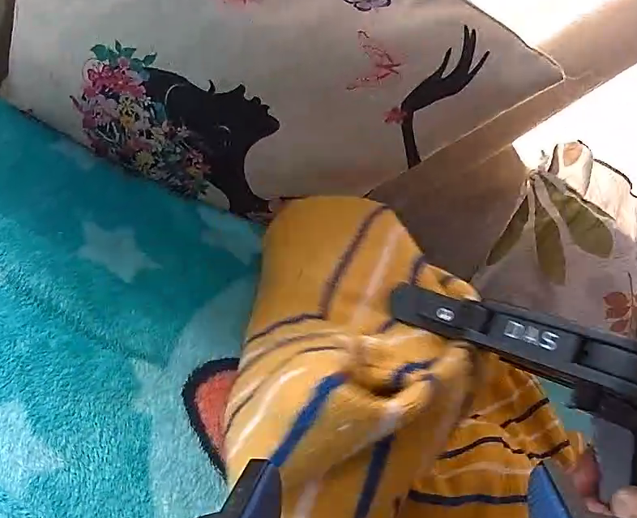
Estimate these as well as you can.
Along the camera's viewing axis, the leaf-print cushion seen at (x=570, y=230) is 402 mm out.
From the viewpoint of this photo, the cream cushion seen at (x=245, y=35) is 279 mm away.
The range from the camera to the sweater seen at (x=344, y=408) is 182 mm.
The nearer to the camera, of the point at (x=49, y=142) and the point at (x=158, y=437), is the point at (x=158, y=437).
